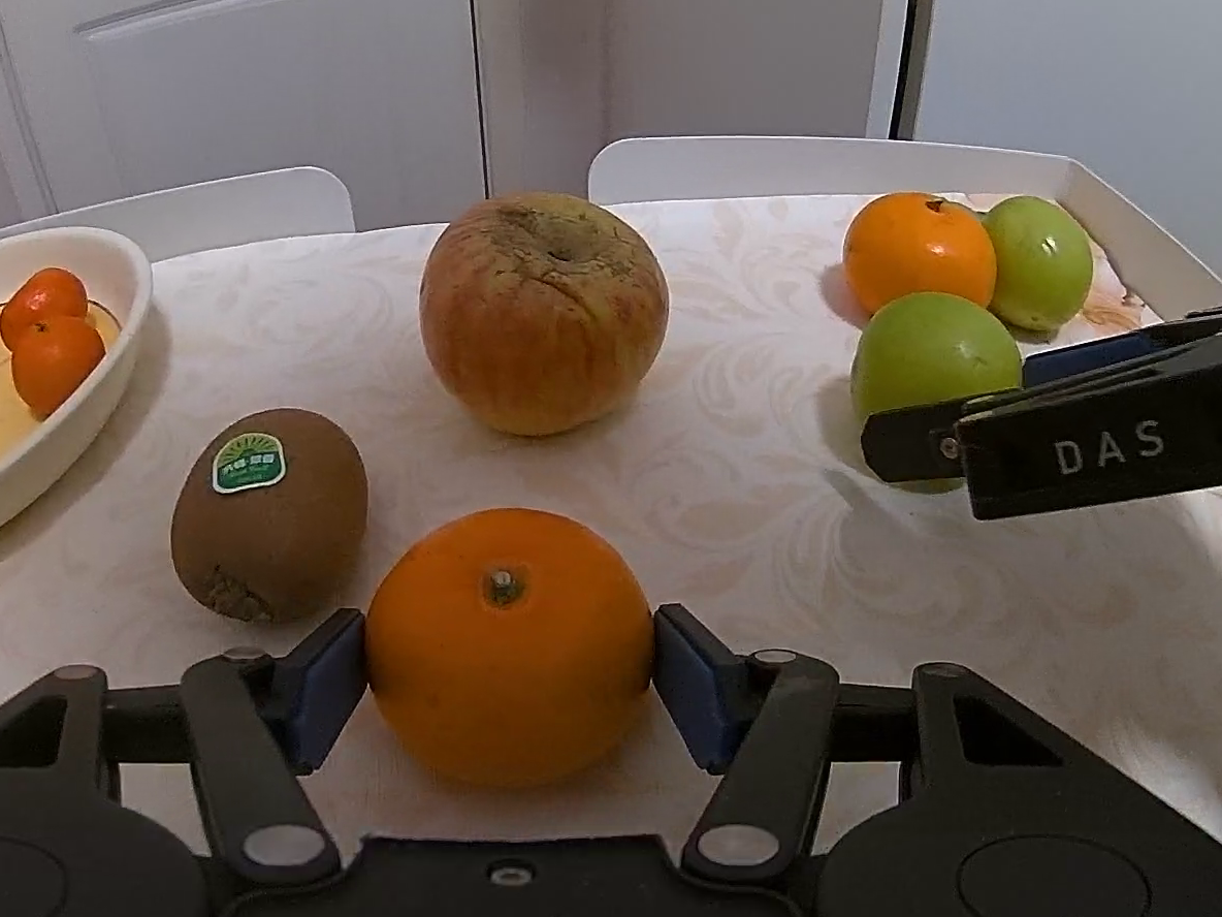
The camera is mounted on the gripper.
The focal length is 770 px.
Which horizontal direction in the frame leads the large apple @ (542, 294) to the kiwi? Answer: left
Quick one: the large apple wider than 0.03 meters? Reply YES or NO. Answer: YES
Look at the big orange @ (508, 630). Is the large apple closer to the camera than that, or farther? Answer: farther
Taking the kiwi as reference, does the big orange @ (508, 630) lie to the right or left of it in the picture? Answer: right
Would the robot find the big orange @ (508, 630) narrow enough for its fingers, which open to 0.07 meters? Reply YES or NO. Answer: YES
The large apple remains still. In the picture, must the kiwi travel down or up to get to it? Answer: up
